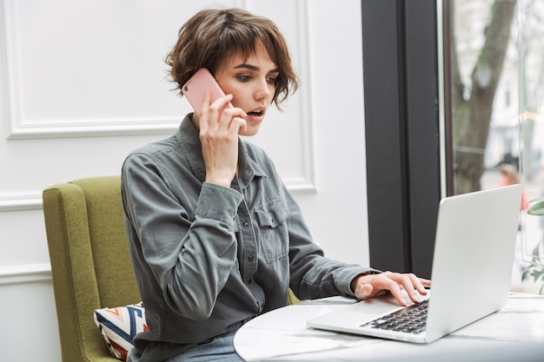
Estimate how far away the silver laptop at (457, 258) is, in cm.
213.4
